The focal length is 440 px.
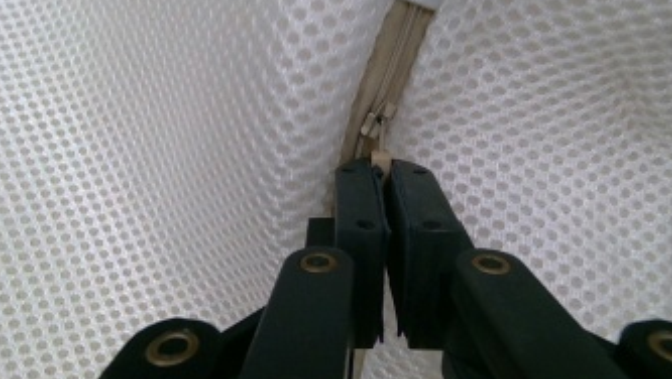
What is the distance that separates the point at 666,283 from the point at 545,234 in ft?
0.128

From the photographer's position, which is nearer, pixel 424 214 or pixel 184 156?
pixel 424 214

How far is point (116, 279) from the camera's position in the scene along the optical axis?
0.150 meters

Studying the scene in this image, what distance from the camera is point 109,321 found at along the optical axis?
0.143 meters

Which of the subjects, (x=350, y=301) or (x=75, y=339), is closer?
(x=350, y=301)

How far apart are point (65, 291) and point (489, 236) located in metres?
0.141

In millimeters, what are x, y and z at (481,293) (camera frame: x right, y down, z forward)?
(21, 15, 63)

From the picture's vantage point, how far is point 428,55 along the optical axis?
0.431ft

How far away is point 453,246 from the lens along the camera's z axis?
79 millimetres

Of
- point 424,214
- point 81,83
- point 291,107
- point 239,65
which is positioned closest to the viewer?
point 424,214

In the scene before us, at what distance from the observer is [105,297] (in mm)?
147

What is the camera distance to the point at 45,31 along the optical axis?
0.163 meters

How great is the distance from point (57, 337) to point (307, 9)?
131 mm

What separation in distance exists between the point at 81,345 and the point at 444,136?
135 mm

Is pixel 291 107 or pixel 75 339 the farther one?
pixel 75 339

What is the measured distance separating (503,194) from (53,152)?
0.512 feet

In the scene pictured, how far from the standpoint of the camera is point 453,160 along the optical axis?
140 millimetres

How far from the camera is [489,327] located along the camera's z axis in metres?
0.058

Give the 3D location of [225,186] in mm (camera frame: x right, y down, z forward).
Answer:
(-35, -1, 141)

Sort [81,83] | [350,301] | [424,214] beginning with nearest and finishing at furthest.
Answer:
1. [350,301]
2. [424,214]
3. [81,83]

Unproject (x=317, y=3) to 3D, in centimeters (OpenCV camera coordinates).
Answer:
(-0.5, -4.8, 11.5)

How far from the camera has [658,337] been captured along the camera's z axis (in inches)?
2.27
